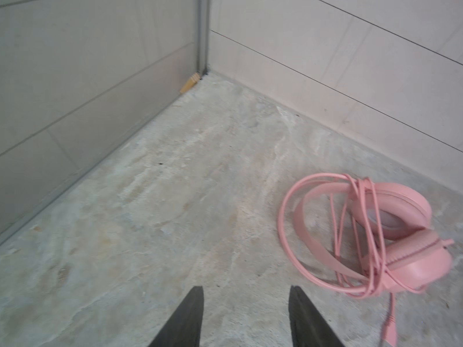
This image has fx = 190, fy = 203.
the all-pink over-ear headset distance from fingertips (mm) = 285
